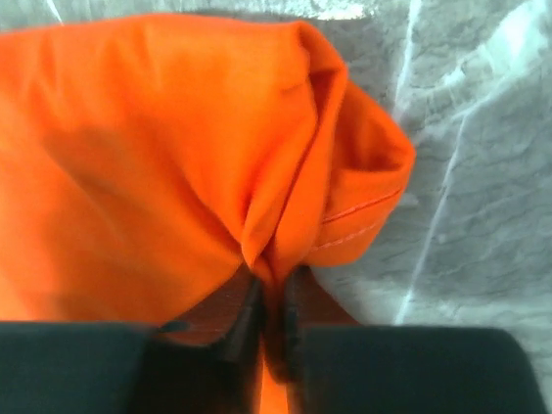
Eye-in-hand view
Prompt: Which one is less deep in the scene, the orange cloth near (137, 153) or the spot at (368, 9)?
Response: The spot at (368, 9).

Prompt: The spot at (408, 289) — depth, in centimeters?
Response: Approx. 14.0 centimeters.

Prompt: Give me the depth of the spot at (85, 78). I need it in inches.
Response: Approx. 5.4 inches.

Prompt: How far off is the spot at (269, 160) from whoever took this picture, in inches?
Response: Approx. 4.9 inches.

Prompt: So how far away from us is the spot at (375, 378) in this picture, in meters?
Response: Approx. 0.030 meters.

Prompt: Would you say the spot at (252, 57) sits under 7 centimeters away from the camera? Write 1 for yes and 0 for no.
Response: 0

